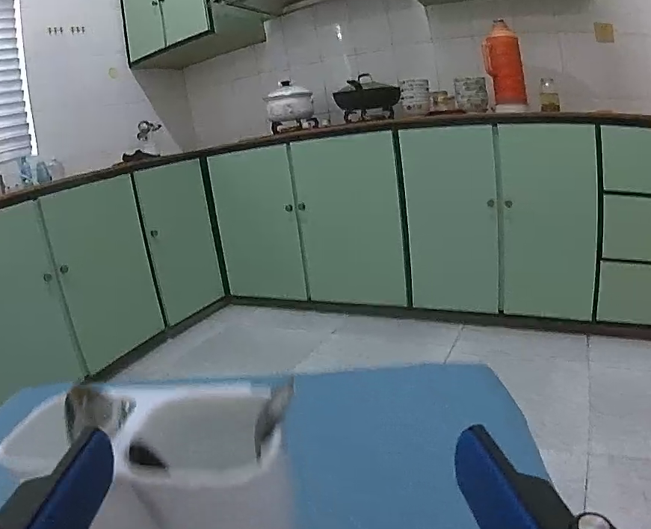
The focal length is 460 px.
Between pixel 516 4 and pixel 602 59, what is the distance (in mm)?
438

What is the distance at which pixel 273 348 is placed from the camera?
1720 mm

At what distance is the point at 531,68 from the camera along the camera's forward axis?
1764 mm

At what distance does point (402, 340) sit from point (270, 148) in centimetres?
94.7

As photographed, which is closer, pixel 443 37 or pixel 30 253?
pixel 30 253

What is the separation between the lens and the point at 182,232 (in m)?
1.990

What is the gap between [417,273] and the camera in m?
1.759

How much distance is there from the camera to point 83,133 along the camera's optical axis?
2031 millimetres

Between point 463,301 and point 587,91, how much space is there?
1098 millimetres

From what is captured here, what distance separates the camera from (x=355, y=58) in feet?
6.980

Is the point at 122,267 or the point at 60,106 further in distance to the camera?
the point at 60,106

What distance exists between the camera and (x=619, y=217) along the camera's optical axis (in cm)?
131.7

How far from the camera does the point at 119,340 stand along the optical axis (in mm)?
1659

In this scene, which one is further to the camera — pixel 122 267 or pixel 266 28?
pixel 266 28

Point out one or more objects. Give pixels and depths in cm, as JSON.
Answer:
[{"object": "blue mat", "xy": [397, 458], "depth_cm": 33.4}]

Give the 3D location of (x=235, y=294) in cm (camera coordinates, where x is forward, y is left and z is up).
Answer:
(224.9, 44.7, -14.8)

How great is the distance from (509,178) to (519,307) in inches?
18.58

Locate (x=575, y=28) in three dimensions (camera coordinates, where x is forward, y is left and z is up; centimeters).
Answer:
(160.1, -110.1, 104.9)
